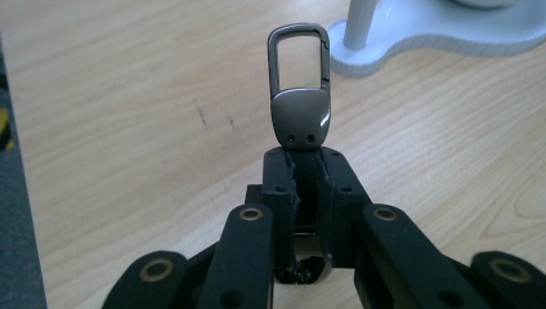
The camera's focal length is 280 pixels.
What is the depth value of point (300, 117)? ~0.11 m
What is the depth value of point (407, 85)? ~0.24 m
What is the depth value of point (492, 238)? ~0.19 m
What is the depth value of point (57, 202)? ~0.21 m
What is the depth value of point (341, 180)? ~0.08 m
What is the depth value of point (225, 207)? ~0.21 m
